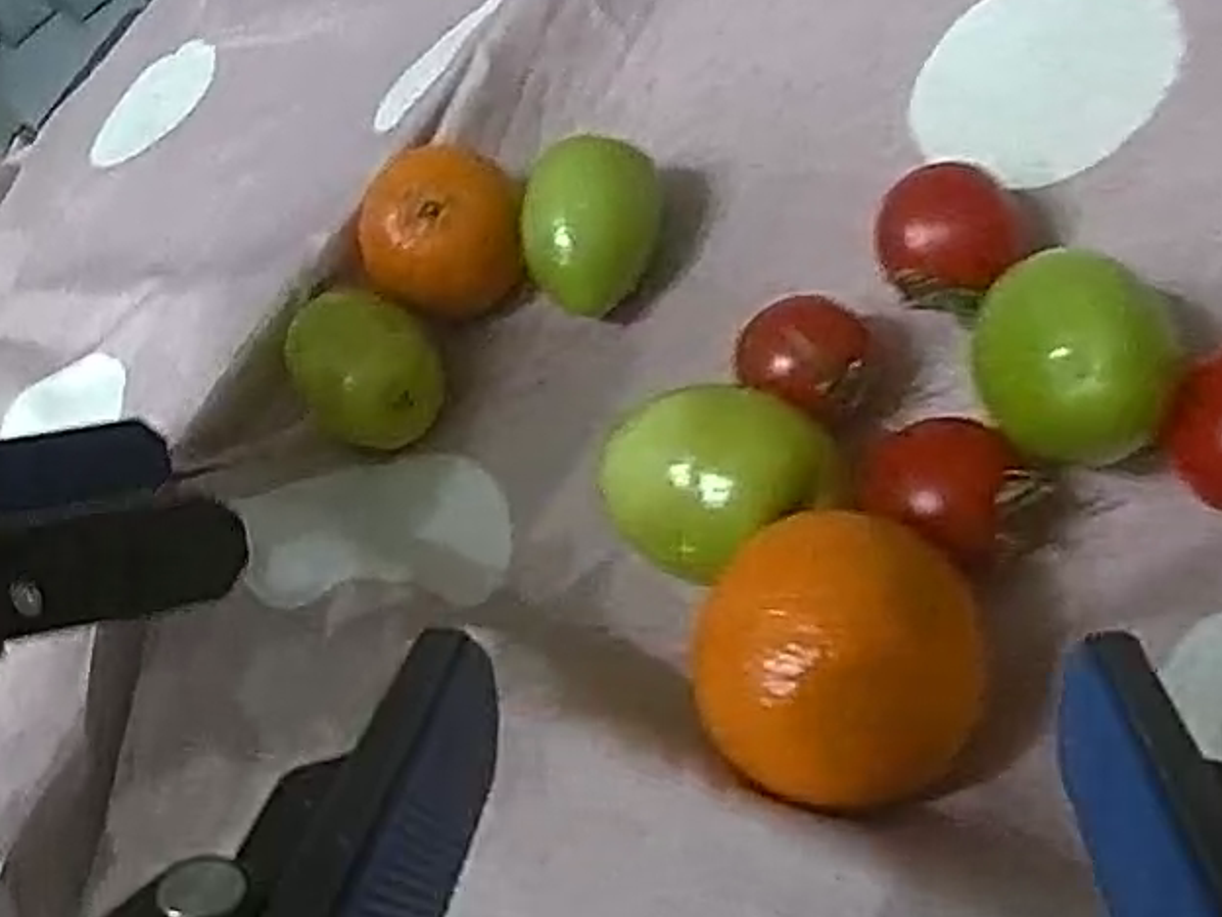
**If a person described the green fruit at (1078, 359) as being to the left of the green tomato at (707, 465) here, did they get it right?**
no

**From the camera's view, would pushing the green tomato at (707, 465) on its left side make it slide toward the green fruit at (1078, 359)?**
yes

